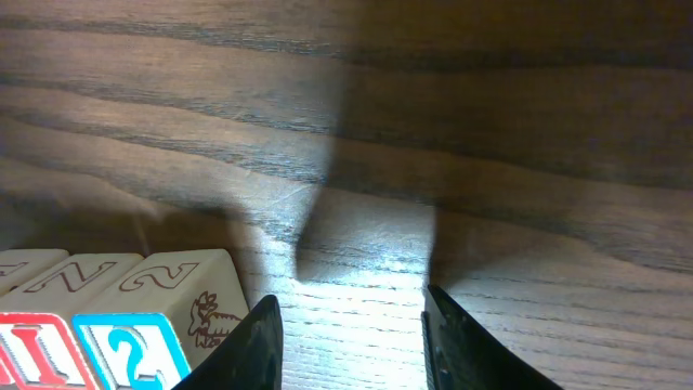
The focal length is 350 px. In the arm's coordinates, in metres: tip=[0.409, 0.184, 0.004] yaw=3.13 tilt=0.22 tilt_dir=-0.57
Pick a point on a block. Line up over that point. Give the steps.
Block: pixel (165, 314)
Where the gripper would land: (349, 298)
Offset right in the image: about -0.038 m
Offset up in the image: about 0.011 m, after correcting for the viewing angle (in raw pixels, the point is below the landing spot)
Image right, in the arm's axes = (cos(yaw), sin(yaw)) = (cos(3.13), sin(3.13)) = (-1.000, 0.012)
Image up, in the arm's axes = (-sin(yaw), cos(yaw)) = (-0.012, -1.000)
Move = offset right * image right + offset up * image up = -0.038 * (-1.000, 0.012) + 0.011 * (-0.012, -1.000) = (0.038, -0.011) m
Target = tip + move = (0.409, 0.184) + (0.038, -0.011) = (0.447, 0.173) m
Length of the move = sqrt(0.038^2 + (-0.011)^2) = 0.040 m
Lined up before moving (within 0.02 m)? 0.040 >= 0.02, so no
